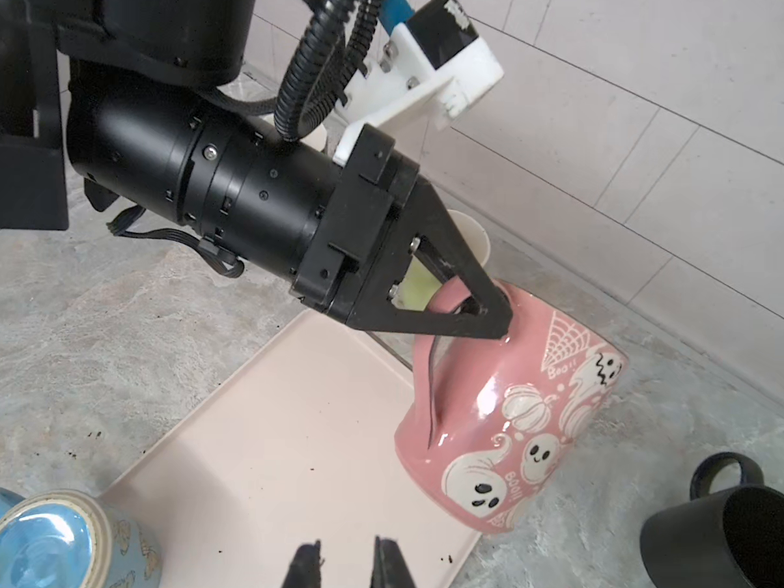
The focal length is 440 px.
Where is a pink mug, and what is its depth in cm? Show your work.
Position in the image: (507, 432)
Edges: (423, 491), (555, 308)
Span in pixels = sqrt((555 - 423)**2 + (491 - 308)**2) = 226 px
True span ~ 11.4 cm
Distance from the camera = focal length * true span / span in pixels = 440 * 11.4 / 226 = 22.2 cm
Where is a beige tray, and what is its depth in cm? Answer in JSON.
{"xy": [284, 438], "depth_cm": 43.1}
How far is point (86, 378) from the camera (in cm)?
45.7
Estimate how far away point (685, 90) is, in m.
0.398
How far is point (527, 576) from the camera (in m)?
0.383
